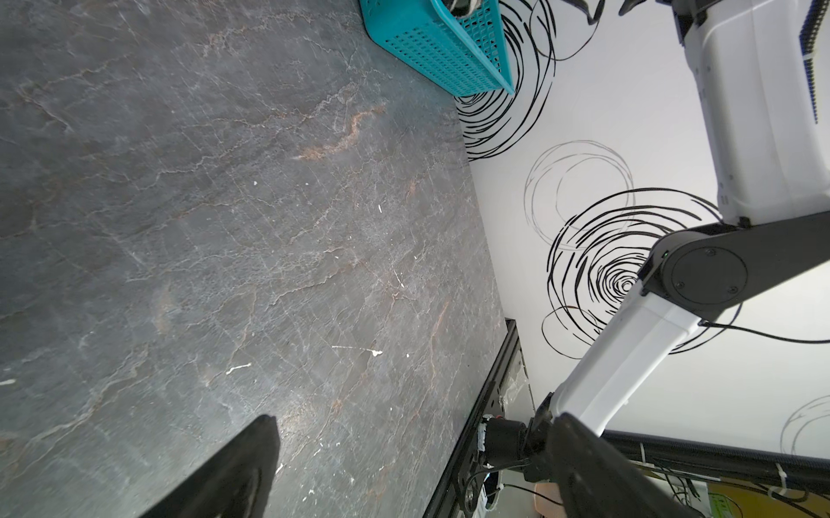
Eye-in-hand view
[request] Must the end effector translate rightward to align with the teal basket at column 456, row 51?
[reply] Yep
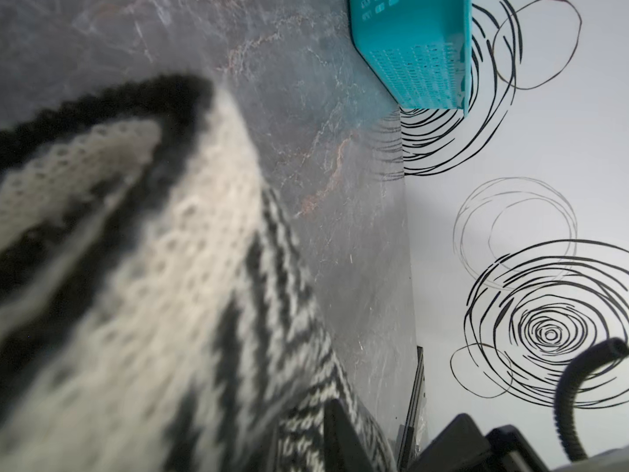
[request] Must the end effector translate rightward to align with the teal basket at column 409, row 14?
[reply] Yep
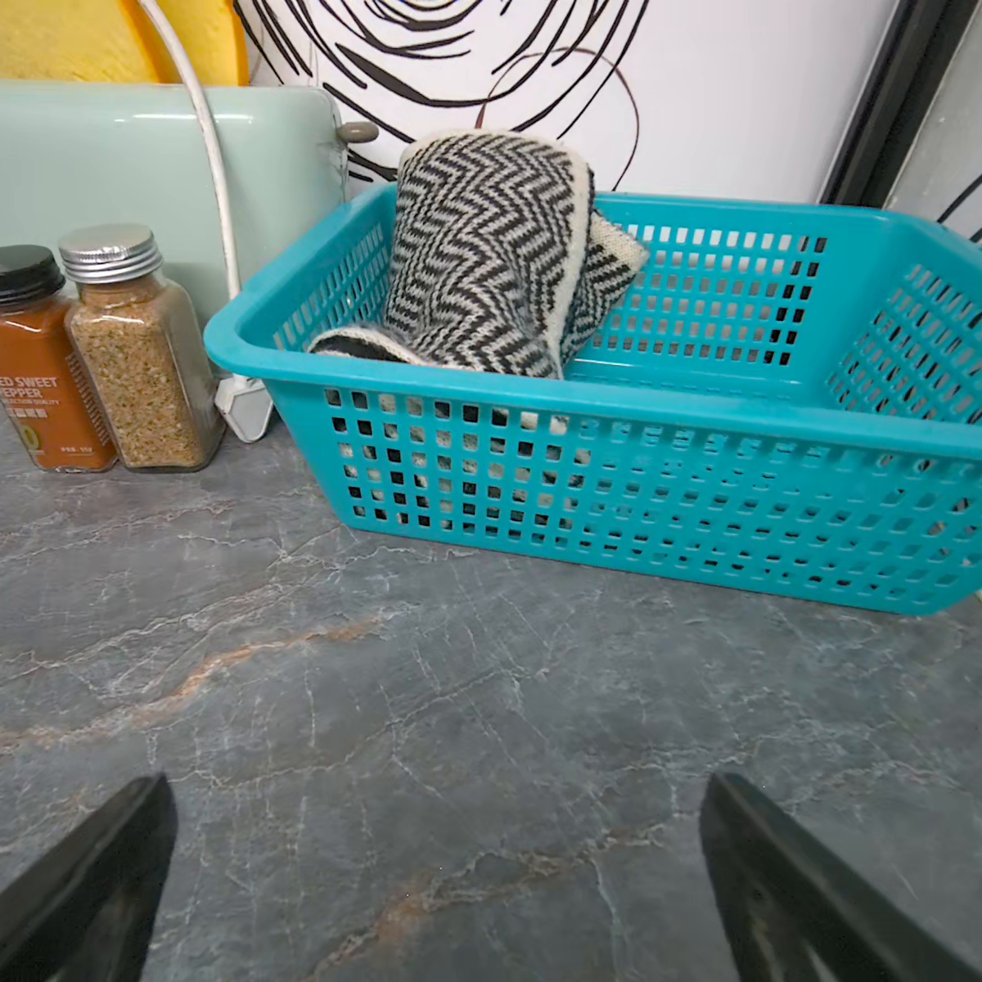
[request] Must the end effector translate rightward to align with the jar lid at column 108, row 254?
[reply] Nope
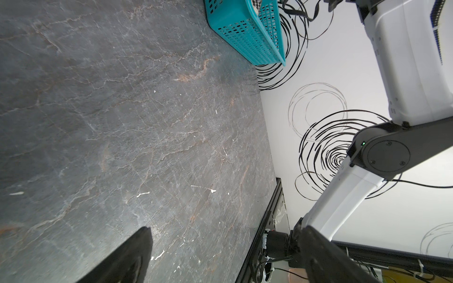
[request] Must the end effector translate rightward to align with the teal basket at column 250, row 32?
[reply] Yep
